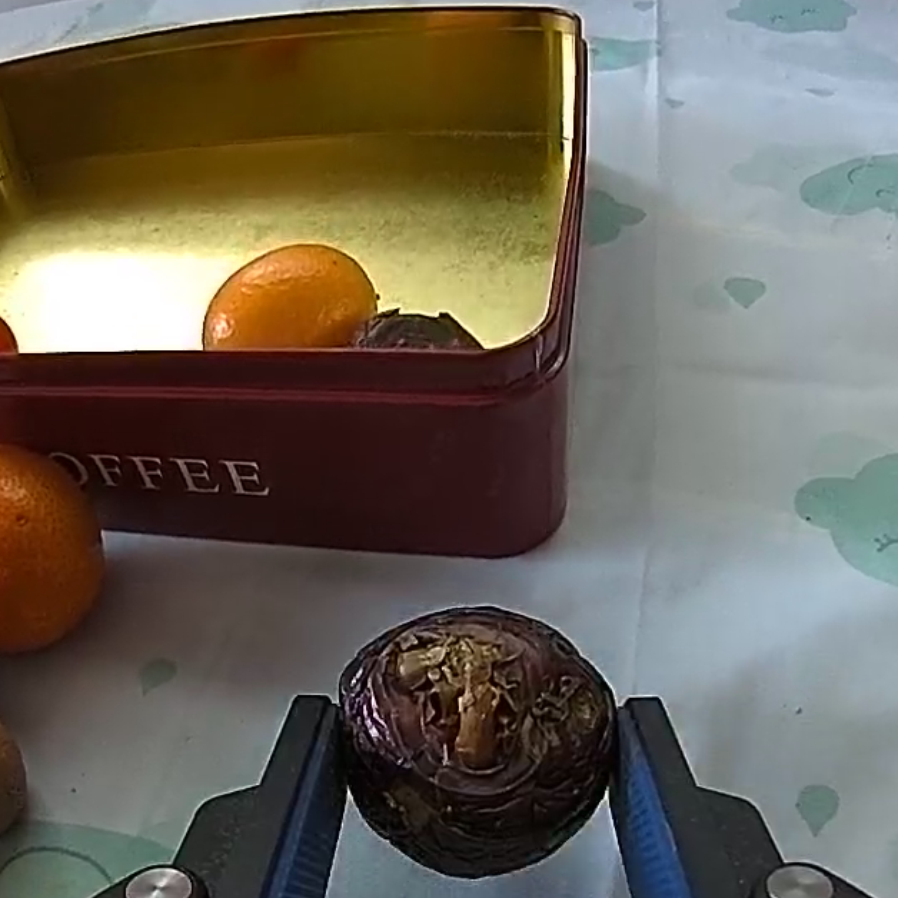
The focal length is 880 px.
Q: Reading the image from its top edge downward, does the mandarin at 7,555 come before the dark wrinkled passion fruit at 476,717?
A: yes
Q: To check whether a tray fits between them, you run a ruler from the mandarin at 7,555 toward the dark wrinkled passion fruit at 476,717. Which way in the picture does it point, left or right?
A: right
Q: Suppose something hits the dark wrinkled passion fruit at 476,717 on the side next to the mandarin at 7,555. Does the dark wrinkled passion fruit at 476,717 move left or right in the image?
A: right
